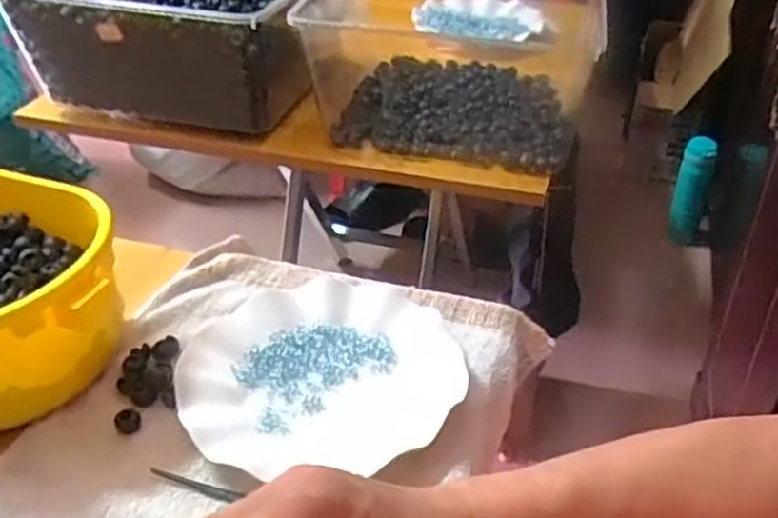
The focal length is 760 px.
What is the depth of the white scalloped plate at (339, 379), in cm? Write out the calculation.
Endpoints: (173, 379), (468, 379)
Physical span ≈ 20.3 cm
Span in the image = 468 − 173 = 295 px
Depth = focal length × physical span / span in the image = 760 × 20.3 / 295 = 52.3 cm
